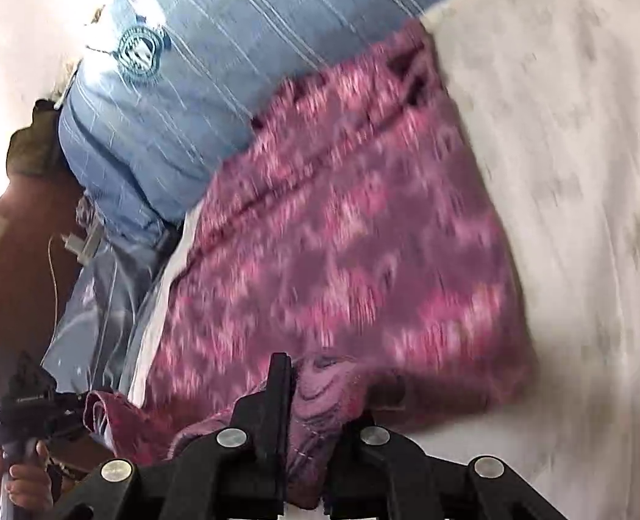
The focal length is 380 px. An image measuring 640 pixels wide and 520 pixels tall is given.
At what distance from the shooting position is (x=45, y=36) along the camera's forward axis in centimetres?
71.7

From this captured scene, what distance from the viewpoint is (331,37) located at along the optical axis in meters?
0.444

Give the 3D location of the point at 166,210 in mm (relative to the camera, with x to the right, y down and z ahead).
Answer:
(-345, -112, 792)

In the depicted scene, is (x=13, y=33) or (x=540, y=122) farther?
(x=13, y=33)

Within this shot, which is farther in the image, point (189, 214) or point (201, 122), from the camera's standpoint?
point (189, 214)

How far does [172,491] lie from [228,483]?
1.4 centimetres

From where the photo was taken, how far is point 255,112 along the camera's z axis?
1.853 ft

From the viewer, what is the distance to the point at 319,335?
0.255 m

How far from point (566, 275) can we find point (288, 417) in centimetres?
14.8

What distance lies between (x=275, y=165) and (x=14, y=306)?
0.849 metres

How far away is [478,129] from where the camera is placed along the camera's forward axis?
24.1 centimetres

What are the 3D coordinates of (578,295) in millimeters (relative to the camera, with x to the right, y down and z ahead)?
(124, 16, 148)

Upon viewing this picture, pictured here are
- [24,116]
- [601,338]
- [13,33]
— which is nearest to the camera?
[601,338]

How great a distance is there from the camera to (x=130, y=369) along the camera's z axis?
601 millimetres

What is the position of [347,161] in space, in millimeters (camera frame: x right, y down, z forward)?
(26, -89, 334)

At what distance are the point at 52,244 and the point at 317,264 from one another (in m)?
0.933

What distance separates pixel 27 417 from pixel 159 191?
0.558 m

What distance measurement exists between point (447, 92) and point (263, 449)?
0.982ft

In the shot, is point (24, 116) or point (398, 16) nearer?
point (398, 16)

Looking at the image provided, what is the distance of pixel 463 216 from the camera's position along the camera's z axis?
8.20 inches

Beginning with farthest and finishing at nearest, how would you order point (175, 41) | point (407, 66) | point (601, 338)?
point (175, 41) > point (407, 66) > point (601, 338)

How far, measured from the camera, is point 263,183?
42.4cm

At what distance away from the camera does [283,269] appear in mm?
321
